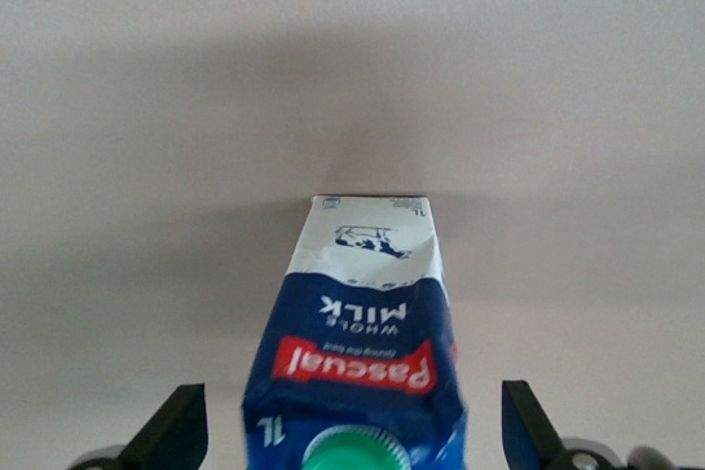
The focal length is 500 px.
### In the wrist cam, what up/down offset separates the end effector's pointing axis from the green cap, in centimetres?
Looks like 1.9 cm down.

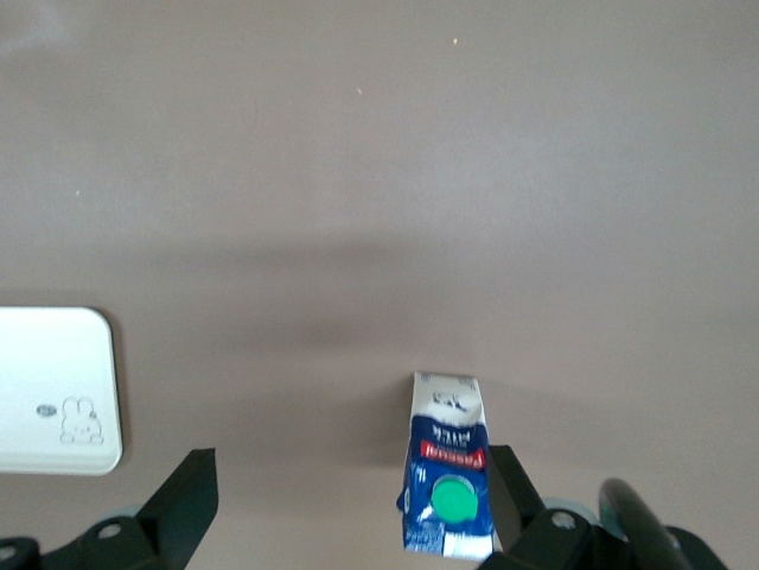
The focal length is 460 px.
### In the wrist cam, what up/down offset separates the end effector's pointing axis from the green cap, in centimetres?
Looks like 13.2 cm down.

